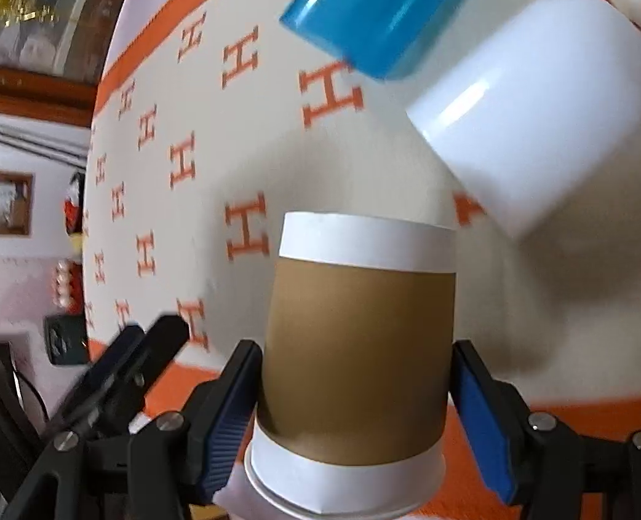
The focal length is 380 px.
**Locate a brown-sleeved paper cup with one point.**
(357, 367)

